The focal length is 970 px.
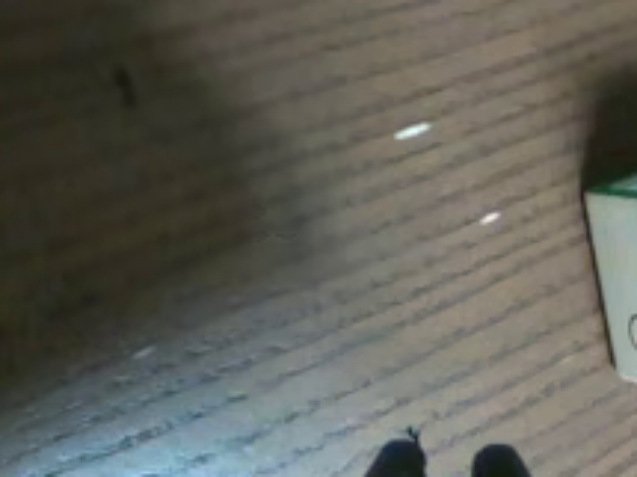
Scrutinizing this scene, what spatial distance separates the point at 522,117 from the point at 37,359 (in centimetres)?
7.3

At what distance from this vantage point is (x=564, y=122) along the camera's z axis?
0.465 feet

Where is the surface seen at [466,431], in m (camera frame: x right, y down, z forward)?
(0.022, 0.028, 0.142)

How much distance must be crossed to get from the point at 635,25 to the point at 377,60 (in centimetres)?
4.6

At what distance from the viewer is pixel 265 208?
0.410ft

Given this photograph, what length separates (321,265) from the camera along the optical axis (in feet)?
0.424

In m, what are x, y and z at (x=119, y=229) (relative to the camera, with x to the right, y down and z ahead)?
(-0.023, -0.001, 0.118)

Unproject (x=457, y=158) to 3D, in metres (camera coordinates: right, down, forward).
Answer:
(0.020, -0.011, 0.135)

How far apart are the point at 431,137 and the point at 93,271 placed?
0.157 ft

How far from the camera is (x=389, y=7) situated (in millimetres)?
128

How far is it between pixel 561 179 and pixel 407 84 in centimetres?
3.0

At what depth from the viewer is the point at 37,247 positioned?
0.115m

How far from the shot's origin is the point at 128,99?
117 millimetres

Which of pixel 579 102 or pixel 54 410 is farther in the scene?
pixel 579 102

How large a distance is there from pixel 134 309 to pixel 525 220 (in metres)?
0.058

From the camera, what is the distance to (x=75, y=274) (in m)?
0.117

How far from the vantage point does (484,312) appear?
0.460ft

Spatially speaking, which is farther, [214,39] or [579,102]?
[579,102]

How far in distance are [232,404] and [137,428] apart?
12mm

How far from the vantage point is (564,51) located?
0.460 ft
